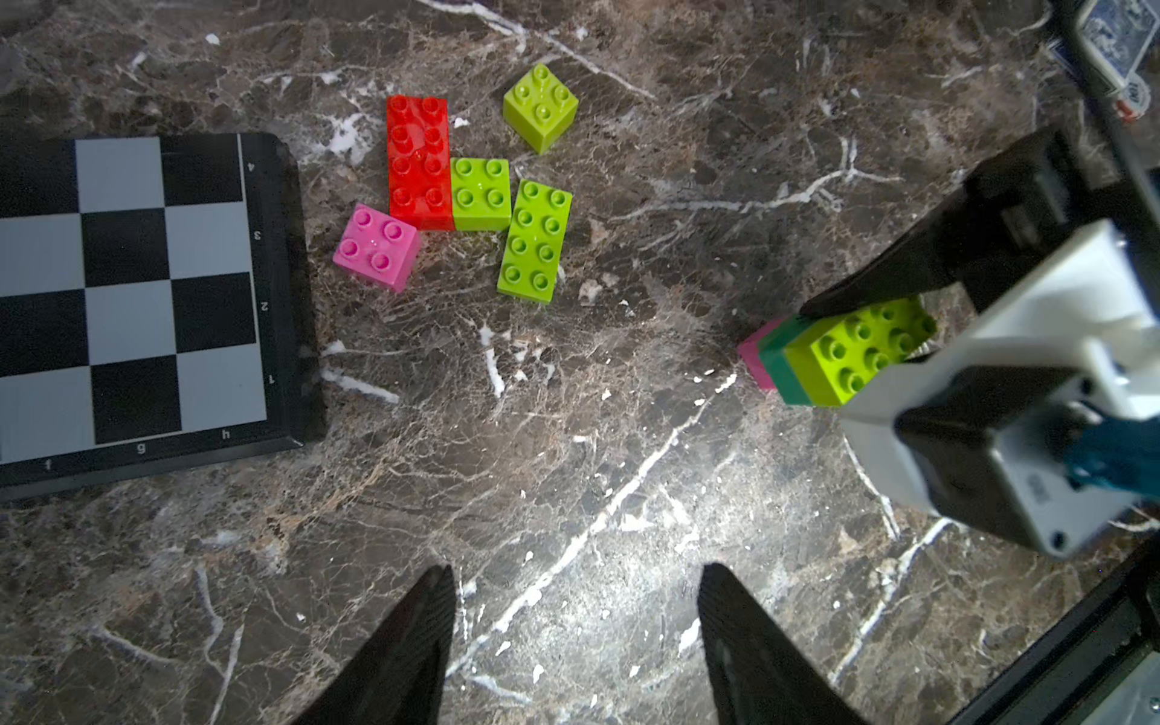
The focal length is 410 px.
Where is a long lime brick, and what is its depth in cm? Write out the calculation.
Pixel: (533, 267)
Edges: (523, 297), (546, 186)
Size in the image = √((546 - 523)² + (297 - 186)²) = 113 px
True size ≈ 6.4 cm
Depth = focal length × true size / size in the image = 410 × 6.4 / 113 = 23.2 cm
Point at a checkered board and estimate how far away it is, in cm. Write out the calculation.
Pixel: (144, 295)
Edges: (139, 138), (152, 472)
Size in the image = √((152 - 139)² + (472 - 138)²) = 334 px
True size ≈ 14.1 cm
Depth = focal length × true size / size in the image = 410 × 14.1 / 334 = 17.3 cm
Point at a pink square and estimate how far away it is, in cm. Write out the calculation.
Pixel: (374, 246)
Edges: (366, 277), (392, 218)
Size in the image = √((392 - 366)² + (277 - 218)²) = 64 px
True size ≈ 3.1 cm
Depth = focal length × true size / size in the image = 410 × 3.1 / 64 = 19.9 cm
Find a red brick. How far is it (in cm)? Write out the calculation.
Pixel: (420, 161)
Edges: (388, 164), (449, 162)
Size in the image = √((449 - 388)² + (164 - 162)²) = 61 px
True size ≈ 3.1 cm
Depth = focal length × true size / size in the image = 410 × 3.1 / 61 = 20.8 cm
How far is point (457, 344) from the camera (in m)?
0.230
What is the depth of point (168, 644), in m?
0.190
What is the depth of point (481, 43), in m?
0.252
